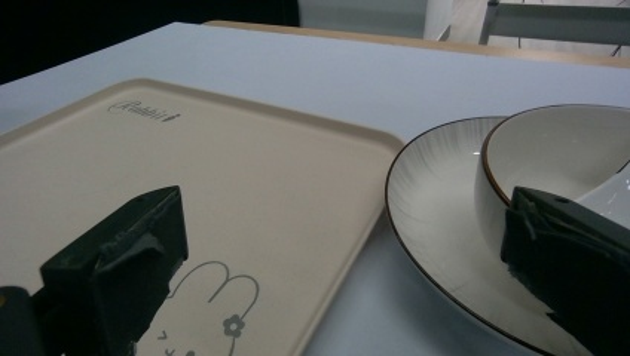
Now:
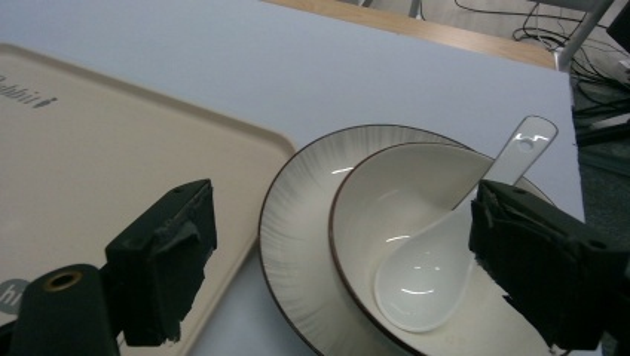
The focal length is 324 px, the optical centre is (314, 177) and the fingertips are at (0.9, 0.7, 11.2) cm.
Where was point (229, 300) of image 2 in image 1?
[355, 279]
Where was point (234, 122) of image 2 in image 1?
[338, 125]
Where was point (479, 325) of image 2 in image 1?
out of view
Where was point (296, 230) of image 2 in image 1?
[417, 213]
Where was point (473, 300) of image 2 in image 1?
out of view
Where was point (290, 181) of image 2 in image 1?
[408, 167]
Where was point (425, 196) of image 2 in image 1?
[569, 173]
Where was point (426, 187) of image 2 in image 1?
[569, 163]
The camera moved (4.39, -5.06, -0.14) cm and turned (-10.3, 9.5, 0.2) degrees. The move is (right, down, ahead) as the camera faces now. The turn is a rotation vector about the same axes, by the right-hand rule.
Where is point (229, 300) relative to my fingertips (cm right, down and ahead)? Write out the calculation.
Match in image 1: (355, 279)
Lens distortion: small
Corrected for the turn = (355, 279) rotated by (10.3, -9.5, -0.2) degrees = (301, 217)
Shift in y = 217 − 300 = -83 px
Pixels from centre = 217 − 177 = 40 px
Depth = (focal length × move down − pixels from centre × move ahead) / shift = (324 × (-5.06) − 40 × (-0.14)) / (-83) = (-1639.44 − (-5.6)) / (-83) = -1633.84 / (-83) = 19.7 cm
Right of the camera = (x − centre x) × depth / focal length = (229 − 314) × 19.7 / 324 = -5.2 cm
Down from the camera = (y − centre y) × depth / focal length = (300 − 177) × 19.7 / 324 = 7.5 cm
From the fingertips = (right, down, depth) − fingertips = (-5.2, 7.5, 19.7) − (0.9, 0.7, 11.2) = (-6.1, 6.8, 8.5) cm
Between the fingers? no
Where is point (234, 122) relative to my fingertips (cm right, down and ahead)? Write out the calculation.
Match in image 1: (338, 125)
Lens distortion: small
Corrected for the turn = (338, 125) rotated by (10.3, -9.5, -0.2) degrees = (284, 63)
Shift in y = 63 − 122 = -59 px
Pixels from centre = 63 − 177 = -114 px
Depth = (focal length × move down − pixels from centre × move ahead) / shift = (324 × (-5.06) − (-114) × (-0.14)) / (-59) = (-1639.44 − 15.96) / (-59) = -1655.4 / (-59) = 28.1 cm
Right of the camera = (x − centre x) × depth / focal length = (234 − 314) × 28.1 / 324 = -6.9 cm
Down from the camera = (y − centre y) × depth / focal length = (122 − 177) × 28.1 / 324 = -4.8 cm
From the fingertips = (right, down, depth) − fingertips = (-6.9, -4.8, 28.1) − (0.9, 0.7, 11.2) = (-7.8, -5.5, 16.9) cm
Between the fingers? no
